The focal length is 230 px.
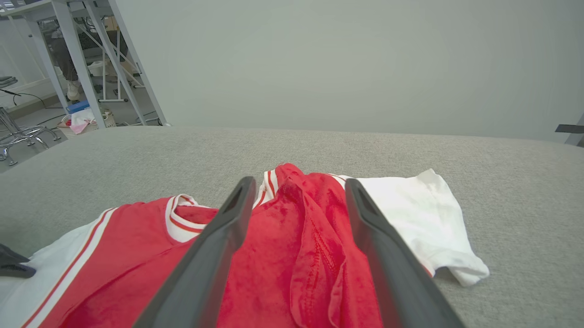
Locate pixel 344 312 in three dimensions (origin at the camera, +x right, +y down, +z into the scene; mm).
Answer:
(35, 96, 142)

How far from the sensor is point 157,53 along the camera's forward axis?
67.1cm

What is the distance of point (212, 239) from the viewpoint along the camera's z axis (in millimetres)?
73

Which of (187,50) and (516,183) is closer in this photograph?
(516,183)

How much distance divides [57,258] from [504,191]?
0.48 meters

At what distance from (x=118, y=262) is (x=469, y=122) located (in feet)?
2.35

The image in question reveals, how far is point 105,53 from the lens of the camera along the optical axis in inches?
83.74

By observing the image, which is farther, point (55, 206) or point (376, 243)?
point (55, 206)

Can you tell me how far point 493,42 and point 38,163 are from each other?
938 mm

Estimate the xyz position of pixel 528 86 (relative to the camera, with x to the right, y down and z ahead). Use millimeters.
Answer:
(524, -169, 464)

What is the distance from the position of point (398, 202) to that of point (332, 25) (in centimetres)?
44.8

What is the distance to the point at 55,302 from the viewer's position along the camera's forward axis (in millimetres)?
173

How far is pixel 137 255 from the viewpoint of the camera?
0.20 metres

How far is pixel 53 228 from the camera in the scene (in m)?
0.25

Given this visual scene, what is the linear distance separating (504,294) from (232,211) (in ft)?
0.67

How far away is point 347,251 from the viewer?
171 millimetres

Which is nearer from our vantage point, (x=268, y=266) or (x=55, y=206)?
(x=268, y=266)

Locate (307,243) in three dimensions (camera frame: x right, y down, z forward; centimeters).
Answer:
(1.3, 5.9, 16.6)

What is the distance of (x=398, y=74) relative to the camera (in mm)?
526

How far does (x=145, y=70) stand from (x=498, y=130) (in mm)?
1032

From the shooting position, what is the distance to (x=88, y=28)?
6.494 feet

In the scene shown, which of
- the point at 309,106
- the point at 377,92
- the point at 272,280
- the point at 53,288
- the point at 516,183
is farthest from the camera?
the point at 309,106

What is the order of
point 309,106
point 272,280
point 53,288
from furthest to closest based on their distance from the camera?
point 309,106
point 53,288
point 272,280
